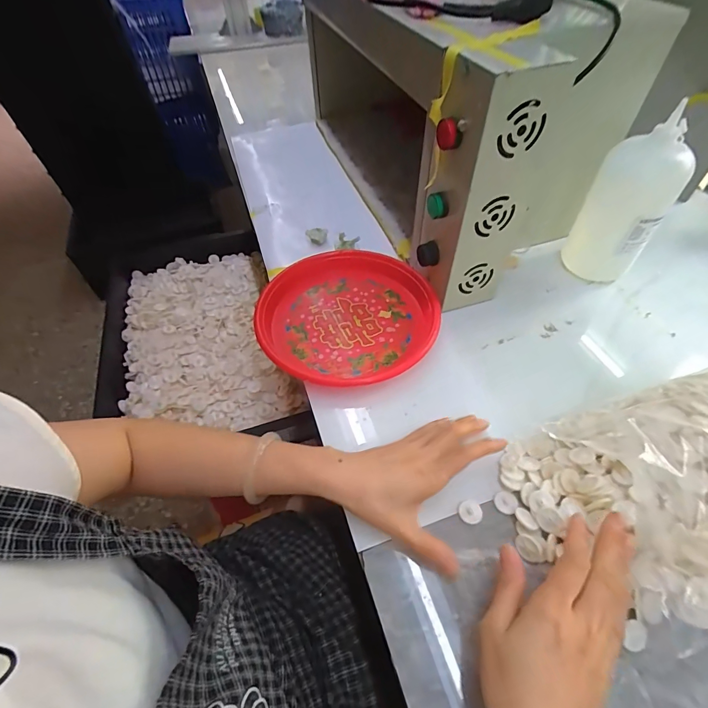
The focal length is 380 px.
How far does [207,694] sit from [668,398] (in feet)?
1.479

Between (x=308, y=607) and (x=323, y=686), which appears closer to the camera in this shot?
(x=323, y=686)

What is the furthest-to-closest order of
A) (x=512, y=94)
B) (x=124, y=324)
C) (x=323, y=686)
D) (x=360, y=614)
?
(x=124, y=324)
(x=360, y=614)
(x=323, y=686)
(x=512, y=94)

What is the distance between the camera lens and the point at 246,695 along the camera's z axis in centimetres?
25.7

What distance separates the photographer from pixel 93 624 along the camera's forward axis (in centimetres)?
20.6

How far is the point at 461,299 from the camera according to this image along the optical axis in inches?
20.21

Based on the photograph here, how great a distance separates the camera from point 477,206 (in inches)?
15.72

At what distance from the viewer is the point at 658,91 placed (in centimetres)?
59.2

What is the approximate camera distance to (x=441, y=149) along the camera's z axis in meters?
0.387

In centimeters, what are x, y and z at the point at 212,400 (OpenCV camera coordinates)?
(-22.6, 7.5, 60.2)

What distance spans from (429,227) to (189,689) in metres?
0.489

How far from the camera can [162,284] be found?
78.7cm

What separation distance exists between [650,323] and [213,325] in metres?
0.690

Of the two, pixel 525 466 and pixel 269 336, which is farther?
pixel 269 336

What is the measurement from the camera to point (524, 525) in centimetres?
34.7

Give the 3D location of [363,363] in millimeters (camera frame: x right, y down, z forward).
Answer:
(12, 12, 470)

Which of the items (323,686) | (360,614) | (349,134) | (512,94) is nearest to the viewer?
(512,94)

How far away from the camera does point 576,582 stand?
0.877 feet

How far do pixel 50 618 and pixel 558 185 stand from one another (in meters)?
0.585

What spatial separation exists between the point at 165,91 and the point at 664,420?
1398 mm

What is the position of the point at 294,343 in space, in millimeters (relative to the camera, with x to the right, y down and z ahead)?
(-78, -13, 492)

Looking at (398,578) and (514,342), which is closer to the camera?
(398,578)

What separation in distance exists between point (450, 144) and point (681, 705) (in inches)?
19.49
